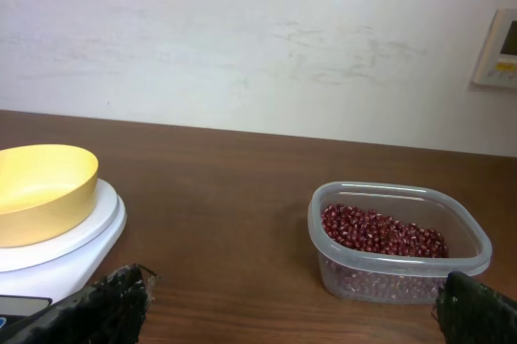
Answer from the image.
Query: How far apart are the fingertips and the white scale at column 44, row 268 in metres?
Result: 0.281 meters
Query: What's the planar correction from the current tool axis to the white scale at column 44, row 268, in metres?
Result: left by 0.218 meters; down by 0.116 meters
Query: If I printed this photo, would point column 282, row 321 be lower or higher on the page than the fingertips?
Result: lower
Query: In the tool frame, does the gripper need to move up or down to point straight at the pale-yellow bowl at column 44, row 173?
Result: down
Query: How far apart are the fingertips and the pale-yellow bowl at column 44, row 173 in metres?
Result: 0.358 meters
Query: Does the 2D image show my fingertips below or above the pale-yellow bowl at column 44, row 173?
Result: below
